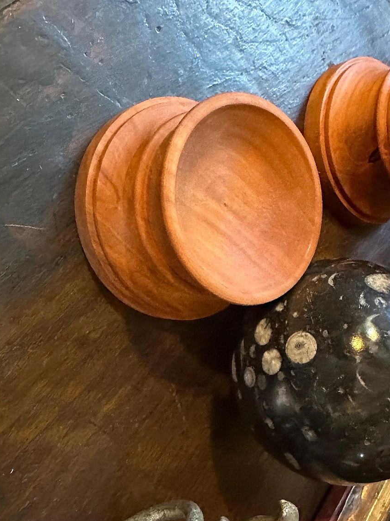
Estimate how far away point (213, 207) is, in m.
0.223
